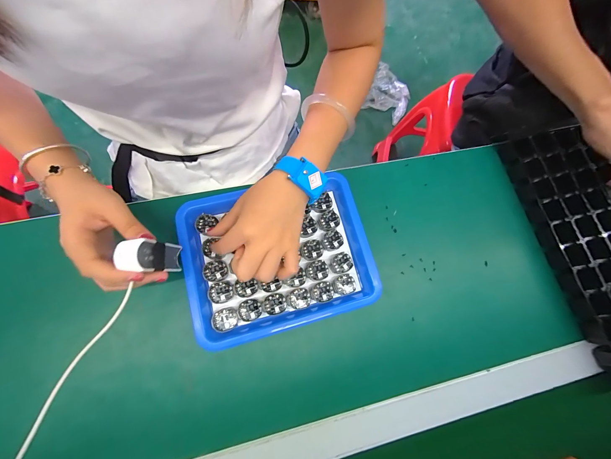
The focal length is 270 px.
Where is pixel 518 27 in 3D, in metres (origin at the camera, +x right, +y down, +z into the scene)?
(0.275, -0.261, 0.346)

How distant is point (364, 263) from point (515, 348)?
221 millimetres

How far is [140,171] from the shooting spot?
36.5 cm

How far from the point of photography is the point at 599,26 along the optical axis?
37.5 centimetres

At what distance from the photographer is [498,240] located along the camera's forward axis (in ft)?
1.230

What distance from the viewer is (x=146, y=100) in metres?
0.217

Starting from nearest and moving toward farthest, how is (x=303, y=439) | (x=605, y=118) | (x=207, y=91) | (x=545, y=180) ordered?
(x=207, y=91), (x=303, y=439), (x=605, y=118), (x=545, y=180)

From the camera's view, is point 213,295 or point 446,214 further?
point 446,214

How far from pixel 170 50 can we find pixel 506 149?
44.9cm

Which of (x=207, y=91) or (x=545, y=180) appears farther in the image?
(x=545, y=180)

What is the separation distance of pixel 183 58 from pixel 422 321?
370 millimetres

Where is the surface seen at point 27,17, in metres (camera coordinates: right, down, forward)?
(-0.153, -0.116, 0.147)

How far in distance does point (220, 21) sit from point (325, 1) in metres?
0.136

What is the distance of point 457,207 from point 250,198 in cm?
29.5

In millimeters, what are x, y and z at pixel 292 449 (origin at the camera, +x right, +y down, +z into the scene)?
(-14, 244, 297)

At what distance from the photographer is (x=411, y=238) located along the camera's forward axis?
0.369 meters

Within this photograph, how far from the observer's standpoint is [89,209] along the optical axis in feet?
0.807

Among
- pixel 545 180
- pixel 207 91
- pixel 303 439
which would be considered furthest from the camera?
pixel 545 180

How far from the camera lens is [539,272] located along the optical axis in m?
0.371

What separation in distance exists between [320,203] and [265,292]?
5.26 inches

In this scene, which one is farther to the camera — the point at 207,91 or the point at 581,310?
the point at 581,310

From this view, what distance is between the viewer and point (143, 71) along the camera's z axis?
0.187 meters

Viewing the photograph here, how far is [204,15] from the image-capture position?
0.553 feet
